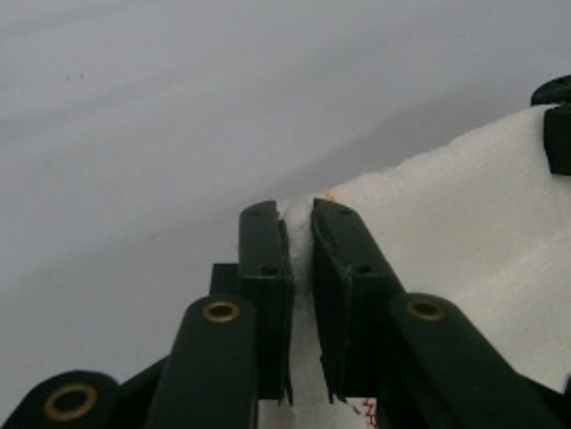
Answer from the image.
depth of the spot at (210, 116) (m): 0.213
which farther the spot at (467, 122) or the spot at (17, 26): spot at (467, 122)
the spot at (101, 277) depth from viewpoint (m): 0.154
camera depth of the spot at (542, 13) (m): 0.377
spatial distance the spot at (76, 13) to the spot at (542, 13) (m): 0.351
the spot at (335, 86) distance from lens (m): 0.251
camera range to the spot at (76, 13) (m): 0.229
